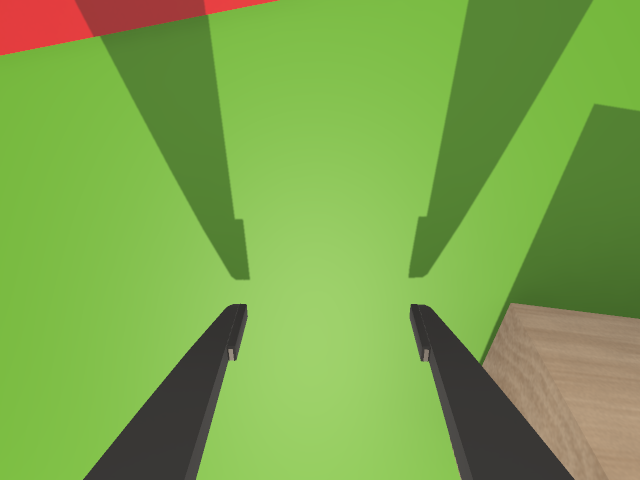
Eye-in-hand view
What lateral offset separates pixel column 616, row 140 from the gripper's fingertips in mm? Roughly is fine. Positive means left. -61
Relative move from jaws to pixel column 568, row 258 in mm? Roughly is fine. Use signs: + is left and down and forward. [-59, -11, 7]
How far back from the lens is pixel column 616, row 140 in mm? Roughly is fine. 100
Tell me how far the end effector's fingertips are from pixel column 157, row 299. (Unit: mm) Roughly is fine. 45
